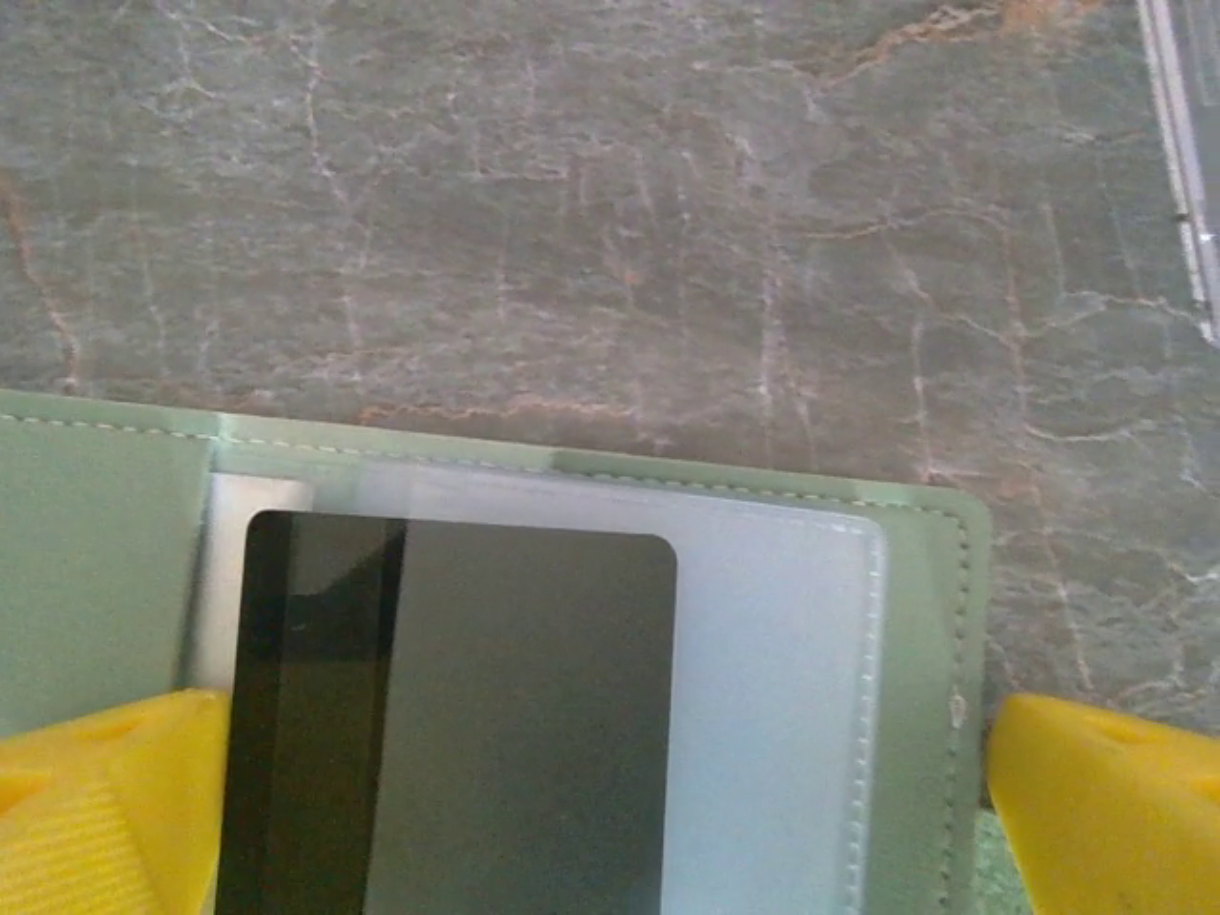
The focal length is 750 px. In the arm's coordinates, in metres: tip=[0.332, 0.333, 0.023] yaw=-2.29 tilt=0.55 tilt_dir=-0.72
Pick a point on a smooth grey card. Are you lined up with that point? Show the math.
Smooth grey card: at (530, 666)
Where the gripper would land: (620, 731)
Error right in the image ≈ -0.011 m
Error up in the image ≈ 0.009 m
Image right, in the arm's axes = (cos(yaw), sin(yaw)) = (cos(-2.29), sin(-2.29)) = (-0.659, -0.752)
Image up, in the arm's axes = (-sin(yaw), cos(yaw)) = (0.752, -0.659)
Move = error right × image right + error up × image up = -0.011 × (-0.659, -0.752) + 0.009 × (0.752, -0.659) = (0.014, 0.002) m
Goal = tip + move = (0.332, 0.333) + (0.014, 0.002) = (0.346, 0.335) m
Length of the move = √(0.014² + 0.002²) = 0.014 m
Lined up (within 0.02 m)? 0.014 < 0.02, so yes
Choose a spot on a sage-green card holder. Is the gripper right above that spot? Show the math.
Sage-green card holder: at (824, 795)
Where the gripper would land: (620, 731)
Error right in the image ≈ 0.026 m
Error up in the image ≈ -0.010 m
Image right, in the arm's axes = (cos(yaw), sin(yaw)) = (cos(-2.29), sin(-2.29)) = (-0.659, -0.752)
Image up, in the arm's axes = (-sin(yaw), cos(yaw)) = (0.752, -0.659)
Move = error right × image right + error up × image up = 0.026 × (-0.659, -0.752) + (-0.010) × (0.752, -0.659) = (-0.025, -0.013) m
Goal = tip + move = (0.332, 0.333) + (-0.025, -0.013) = (0.307, 0.320) m
Length of the move = √((-0.025)² + (-0.013)²) = 0.028 m
Lined up (within 0.02 m)? 0.028 ≥ 0.02, so no
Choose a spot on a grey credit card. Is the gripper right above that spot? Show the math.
Grey credit card: at (450, 732)
Where the gripper would land: (620, 731)
Error right in the image ≈ -0.020 m
Error up in the image ≈ 0.001 m
Image right, in the arm's axes = (cos(yaw), sin(yaw)) = (cos(-2.29), sin(-2.29)) = (-0.659, -0.752)
Image up, in the arm's axes = (-sin(yaw), cos(yaw)) = (0.752, -0.659)
Move = error right × image right + error up × image up = -0.020 × (-0.659, -0.752) + 0.001 × (0.752, -0.659) = (0.014, 0.014) m
Goal = tip + move = (0.332, 0.333) + (0.014, 0.014) = (0.346, 0.347) m
Length of the move = √(0.014² + 0.014²) = 0.01980 m
Lined up (within 0.02 m)? 0.01980 < 0.02, so yes
